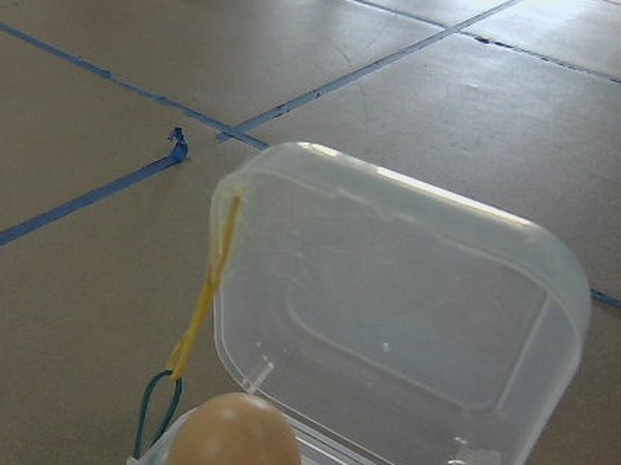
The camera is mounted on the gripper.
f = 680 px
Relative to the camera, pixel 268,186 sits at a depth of 180 millimeters.
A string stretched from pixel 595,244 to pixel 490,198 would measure 72 millimeters.
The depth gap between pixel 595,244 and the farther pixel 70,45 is 156 millimeters.
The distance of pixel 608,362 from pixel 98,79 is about 424 millimeters.
